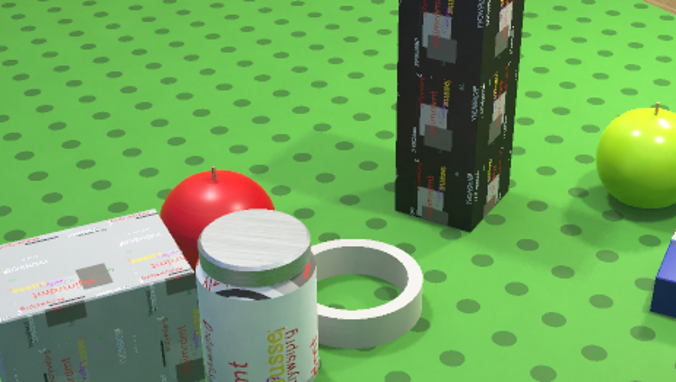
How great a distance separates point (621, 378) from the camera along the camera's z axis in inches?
26.45

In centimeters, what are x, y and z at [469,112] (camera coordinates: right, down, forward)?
(9.4, -5.6, 77.2)

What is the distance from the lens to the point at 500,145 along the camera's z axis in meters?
0.825

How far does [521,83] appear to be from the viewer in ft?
3.445

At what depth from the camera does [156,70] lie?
108.7cm

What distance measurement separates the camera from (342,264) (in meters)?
0.770

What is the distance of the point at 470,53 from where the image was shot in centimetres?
74.9

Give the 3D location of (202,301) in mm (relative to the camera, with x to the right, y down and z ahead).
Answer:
(-79, 64, 629)

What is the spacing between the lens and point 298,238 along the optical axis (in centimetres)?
62.6

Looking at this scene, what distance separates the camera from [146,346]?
1.643 feet

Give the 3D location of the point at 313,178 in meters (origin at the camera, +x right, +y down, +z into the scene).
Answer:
(-0.021, -0.010, 0.895)

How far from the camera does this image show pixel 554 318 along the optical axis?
72.6cm
